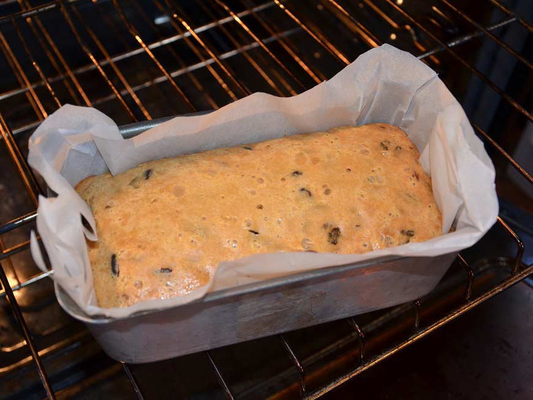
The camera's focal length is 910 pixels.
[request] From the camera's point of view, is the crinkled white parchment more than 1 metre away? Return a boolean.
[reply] false
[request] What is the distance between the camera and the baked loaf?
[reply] 0.541 metres
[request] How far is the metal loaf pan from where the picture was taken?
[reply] 0.507 metres
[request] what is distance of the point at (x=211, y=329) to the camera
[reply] 0.512 metres
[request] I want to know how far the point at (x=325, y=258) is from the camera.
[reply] 0.491 metres
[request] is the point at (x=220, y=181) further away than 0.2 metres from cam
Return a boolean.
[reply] true
